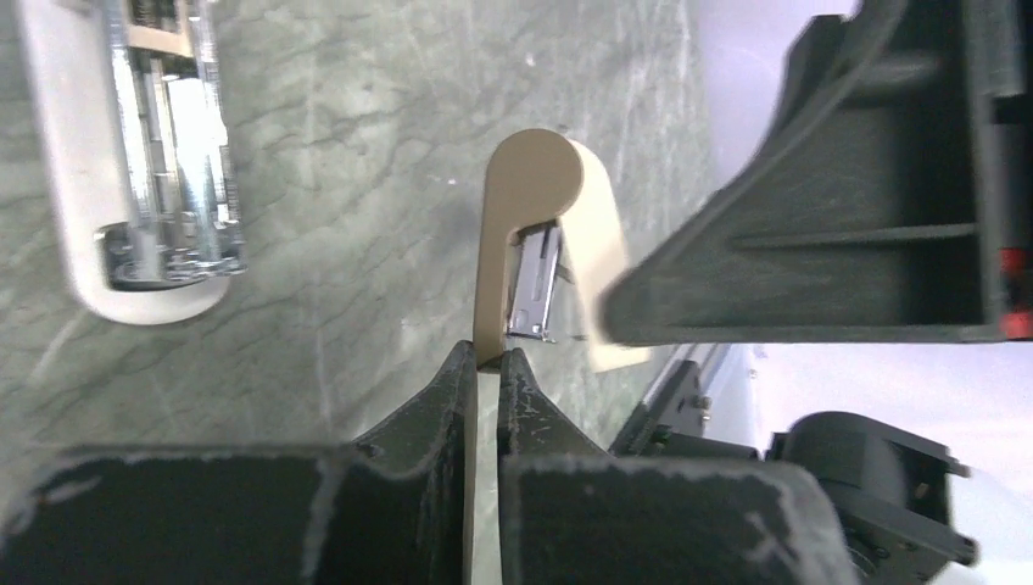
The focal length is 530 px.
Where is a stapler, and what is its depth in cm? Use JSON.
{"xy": [119, 54], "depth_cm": 9.2}
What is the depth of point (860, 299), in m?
0.12
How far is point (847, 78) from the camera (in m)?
0.12
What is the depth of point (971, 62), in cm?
11.1
